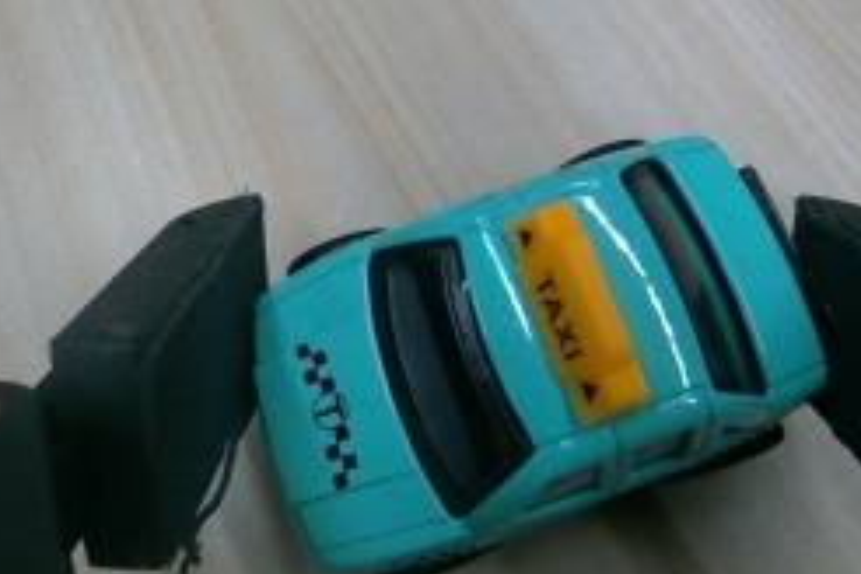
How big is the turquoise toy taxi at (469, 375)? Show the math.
Physical size ≈ 5.2 cm
Edge pixels: (273, 450), (783, 256)
Size in pixels = sqrt((783 - 273)^2 + (450 - 256)^2) = 546 px
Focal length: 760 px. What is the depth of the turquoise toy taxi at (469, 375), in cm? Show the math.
Distance = focal length * physical size / size in pixels = 760 * 5.2 / 546 = 7.2 cm
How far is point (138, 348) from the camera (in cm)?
6.1
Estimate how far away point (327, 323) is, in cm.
7.3
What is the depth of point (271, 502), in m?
0.103
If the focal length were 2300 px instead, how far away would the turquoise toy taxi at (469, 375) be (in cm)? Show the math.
Distance = focal length * physical size / size in pixels = 2300 * 5.2 / 546 = 21.9 cm
